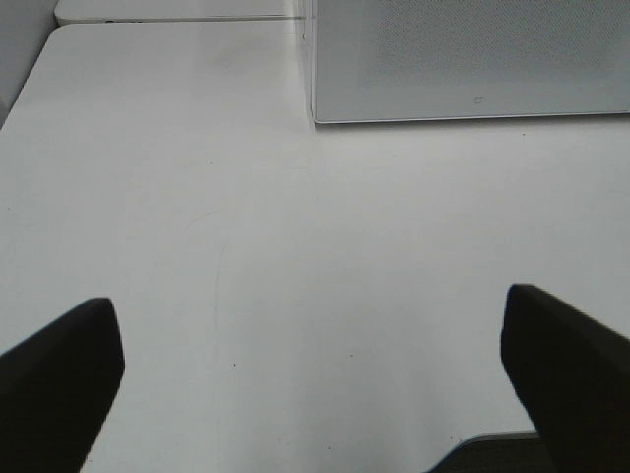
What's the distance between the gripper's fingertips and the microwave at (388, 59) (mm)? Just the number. 418
